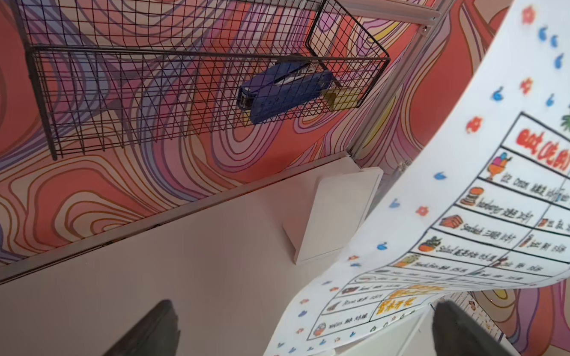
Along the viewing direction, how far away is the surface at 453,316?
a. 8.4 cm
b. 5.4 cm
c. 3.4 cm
a. 8.4 cm
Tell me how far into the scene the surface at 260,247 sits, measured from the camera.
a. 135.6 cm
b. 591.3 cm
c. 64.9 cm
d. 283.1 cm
c. 64.9 cm
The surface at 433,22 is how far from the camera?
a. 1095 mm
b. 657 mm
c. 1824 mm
b. 657 mm
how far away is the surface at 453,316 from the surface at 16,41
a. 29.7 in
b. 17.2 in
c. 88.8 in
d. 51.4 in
b. 17.2 in
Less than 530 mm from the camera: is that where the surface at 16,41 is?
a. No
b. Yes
b. Yes
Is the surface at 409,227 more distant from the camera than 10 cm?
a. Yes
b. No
a. Yes
